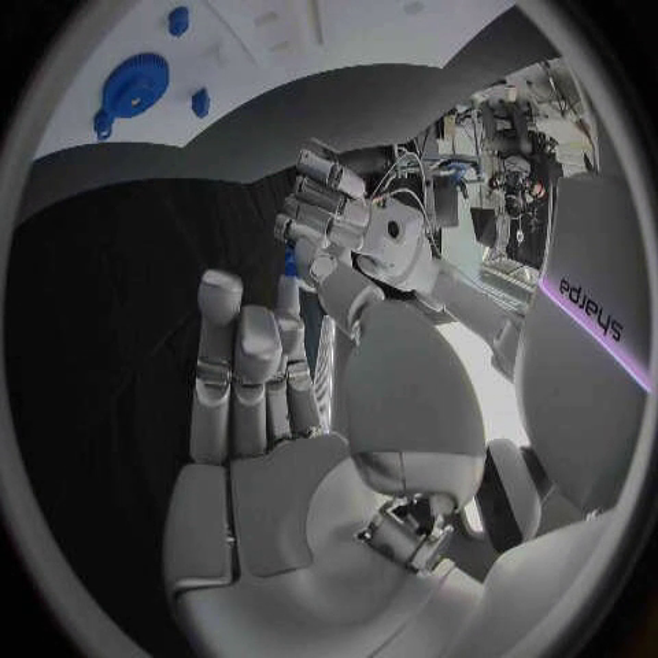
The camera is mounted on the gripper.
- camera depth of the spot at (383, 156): 117.9 cm
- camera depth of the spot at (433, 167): 90.5 cm
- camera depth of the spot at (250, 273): 115.1 cm
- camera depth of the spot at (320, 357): 254.0 cm
